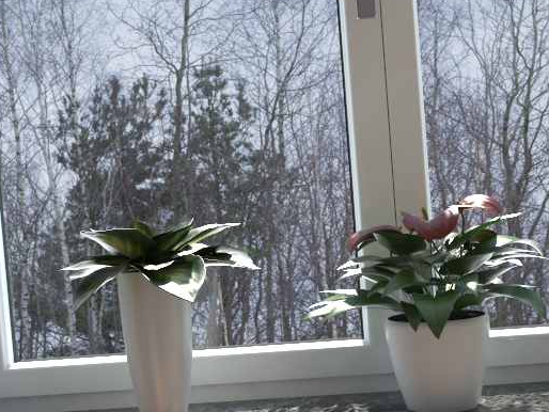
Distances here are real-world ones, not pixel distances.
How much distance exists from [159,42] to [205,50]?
8cm

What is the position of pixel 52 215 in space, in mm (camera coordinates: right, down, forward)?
(-378, 16, 1603)

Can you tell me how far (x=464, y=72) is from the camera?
1568 mm

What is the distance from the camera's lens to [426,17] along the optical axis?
157 centimetres

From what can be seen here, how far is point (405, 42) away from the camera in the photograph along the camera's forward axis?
5.03 feet

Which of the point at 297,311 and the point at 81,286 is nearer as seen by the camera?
the point at 81,286

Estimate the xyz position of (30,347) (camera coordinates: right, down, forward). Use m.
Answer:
(-0.42, 0.24, 1.61)

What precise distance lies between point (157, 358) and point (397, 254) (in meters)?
0.38

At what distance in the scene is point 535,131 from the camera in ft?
5.13

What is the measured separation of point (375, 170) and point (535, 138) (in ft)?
0.88

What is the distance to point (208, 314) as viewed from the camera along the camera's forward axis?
5.22 ft

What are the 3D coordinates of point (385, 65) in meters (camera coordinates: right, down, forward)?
(0.18, -0.23, 1.55)

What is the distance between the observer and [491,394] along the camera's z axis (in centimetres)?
146

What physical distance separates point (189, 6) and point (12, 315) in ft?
1.98

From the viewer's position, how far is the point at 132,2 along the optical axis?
5.24 ft

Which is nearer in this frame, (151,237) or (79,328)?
(151,237)

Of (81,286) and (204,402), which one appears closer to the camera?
(81,286)

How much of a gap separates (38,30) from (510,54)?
0.78 meters

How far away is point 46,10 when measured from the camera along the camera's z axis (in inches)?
63.2

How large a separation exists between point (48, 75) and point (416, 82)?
0.61 metres

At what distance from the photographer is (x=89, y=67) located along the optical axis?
1600mm
